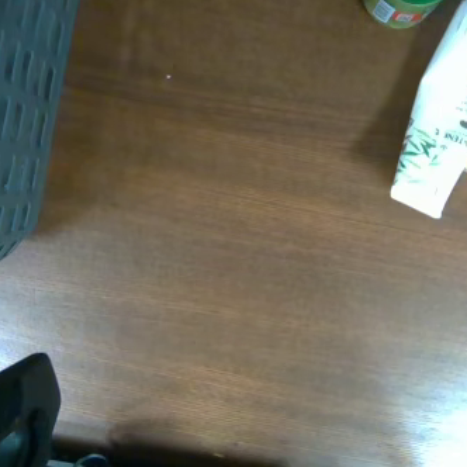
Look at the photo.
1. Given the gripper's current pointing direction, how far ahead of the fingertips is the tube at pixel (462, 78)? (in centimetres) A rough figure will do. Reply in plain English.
33 cm.
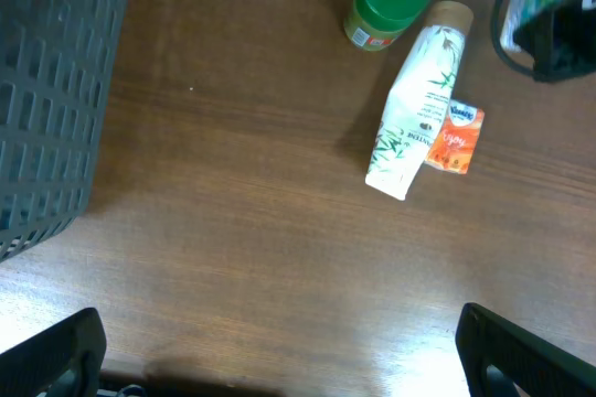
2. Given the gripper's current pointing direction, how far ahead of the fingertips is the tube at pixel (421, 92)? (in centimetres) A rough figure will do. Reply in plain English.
33 cm.
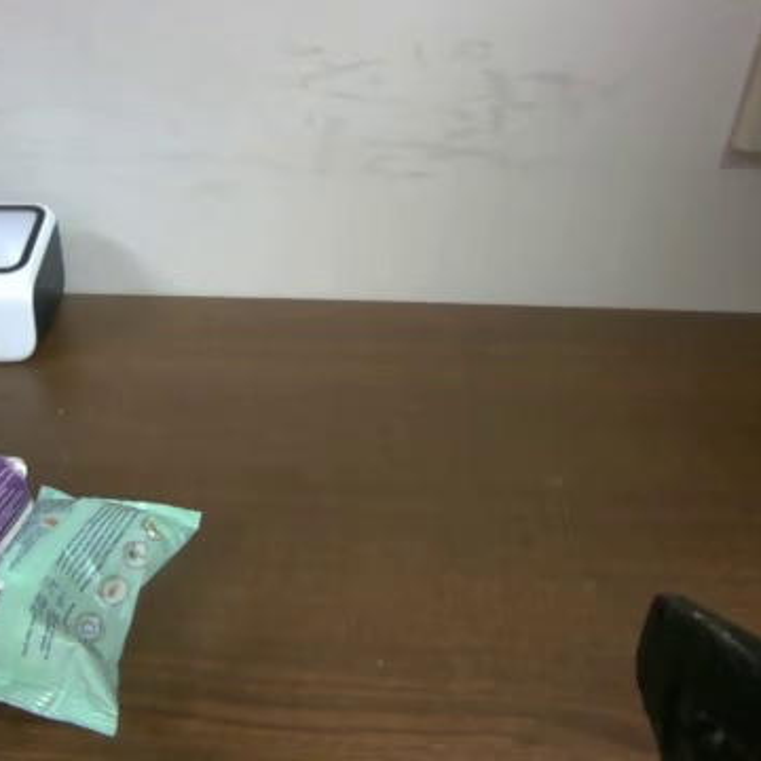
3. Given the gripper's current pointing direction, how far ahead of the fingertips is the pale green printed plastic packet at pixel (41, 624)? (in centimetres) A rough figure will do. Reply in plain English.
12 cm.
